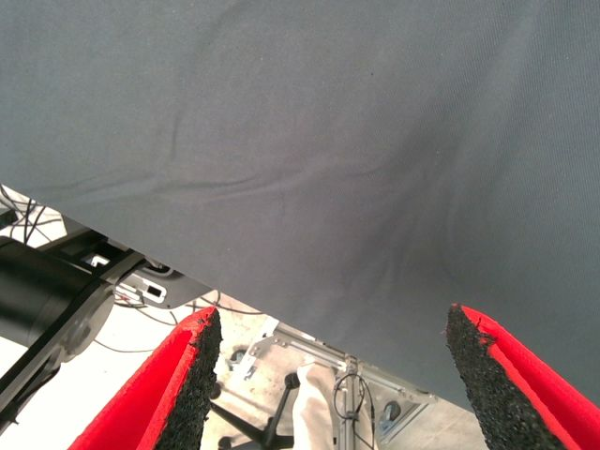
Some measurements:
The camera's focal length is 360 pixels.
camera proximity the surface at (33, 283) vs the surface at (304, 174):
the surface at (304, 174)
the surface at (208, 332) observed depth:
9cm
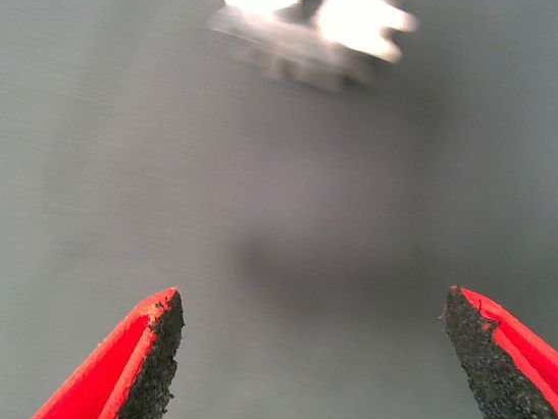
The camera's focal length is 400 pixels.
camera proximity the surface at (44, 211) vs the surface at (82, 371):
the surface at (82, 371)
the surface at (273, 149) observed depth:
13cm
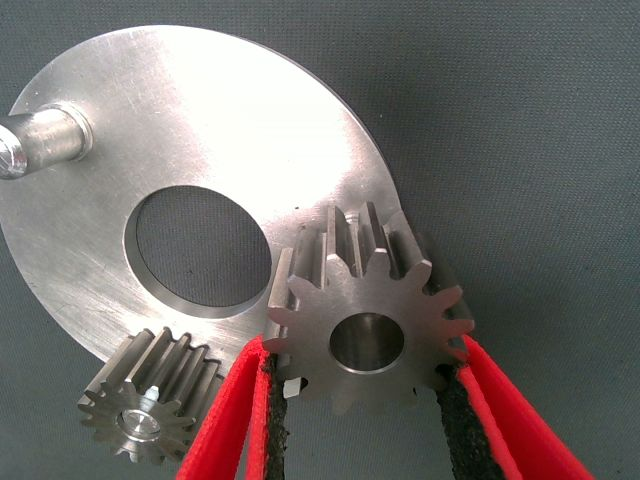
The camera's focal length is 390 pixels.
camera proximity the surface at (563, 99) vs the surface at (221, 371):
the surface at (563, 99)
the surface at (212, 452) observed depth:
6cm
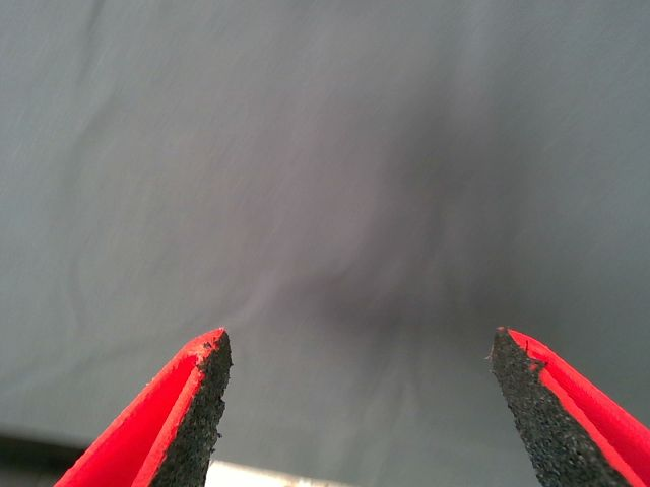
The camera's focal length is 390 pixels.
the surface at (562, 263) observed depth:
17cm
